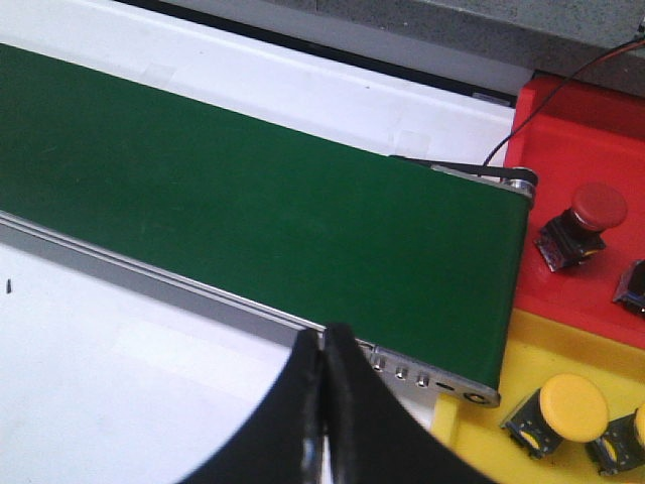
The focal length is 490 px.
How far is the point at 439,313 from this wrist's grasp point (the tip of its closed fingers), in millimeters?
220

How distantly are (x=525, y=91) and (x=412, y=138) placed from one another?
116mm

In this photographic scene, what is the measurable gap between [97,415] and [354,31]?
41.6 cm

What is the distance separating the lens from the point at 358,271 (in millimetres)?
336

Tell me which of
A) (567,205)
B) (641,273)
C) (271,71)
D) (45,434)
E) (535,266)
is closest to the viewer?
(45,434)

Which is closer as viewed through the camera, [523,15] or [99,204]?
[99,204]

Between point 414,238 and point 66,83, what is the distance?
0.318 metres

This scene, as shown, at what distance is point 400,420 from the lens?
7.4cm

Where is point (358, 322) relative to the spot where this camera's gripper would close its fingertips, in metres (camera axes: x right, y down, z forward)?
(0.022, 0.027, 0.201)

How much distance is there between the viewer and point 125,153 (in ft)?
1.263

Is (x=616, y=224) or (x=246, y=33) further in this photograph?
(x=246, y=33)

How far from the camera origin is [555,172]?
467mm

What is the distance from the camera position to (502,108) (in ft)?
1.674

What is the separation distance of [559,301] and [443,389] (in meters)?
0.148

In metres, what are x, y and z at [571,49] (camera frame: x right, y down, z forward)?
(0.218, -0.155, 0.432)

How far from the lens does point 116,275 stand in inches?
16.06

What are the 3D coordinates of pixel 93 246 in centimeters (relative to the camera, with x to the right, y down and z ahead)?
(-15.5, 1.1, 34.3)

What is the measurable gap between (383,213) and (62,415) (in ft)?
0.879

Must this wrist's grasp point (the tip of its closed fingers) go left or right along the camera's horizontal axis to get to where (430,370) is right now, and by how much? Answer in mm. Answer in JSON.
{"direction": "right", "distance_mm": 65}

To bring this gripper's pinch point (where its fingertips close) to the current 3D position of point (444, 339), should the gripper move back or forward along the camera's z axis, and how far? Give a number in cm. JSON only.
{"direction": "forward", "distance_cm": 19.6}

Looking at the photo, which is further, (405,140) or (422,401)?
(405,140)

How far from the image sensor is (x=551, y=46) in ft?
1.432

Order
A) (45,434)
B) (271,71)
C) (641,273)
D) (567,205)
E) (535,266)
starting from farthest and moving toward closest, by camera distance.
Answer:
(271,71) → (567,205) → (535,266) → (641,273) → (45,434)

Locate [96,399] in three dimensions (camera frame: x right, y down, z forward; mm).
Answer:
(-159, 121, 358)

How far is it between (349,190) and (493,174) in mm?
112

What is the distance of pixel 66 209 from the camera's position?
358mm

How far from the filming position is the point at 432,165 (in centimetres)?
38.4
